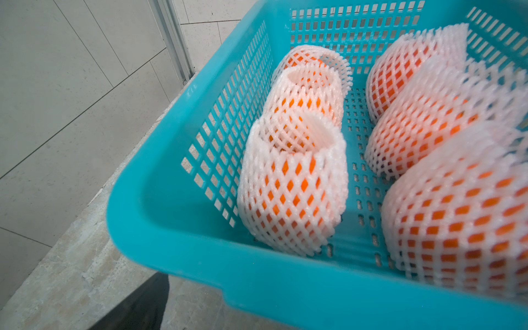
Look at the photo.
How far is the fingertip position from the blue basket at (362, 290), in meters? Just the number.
0.061
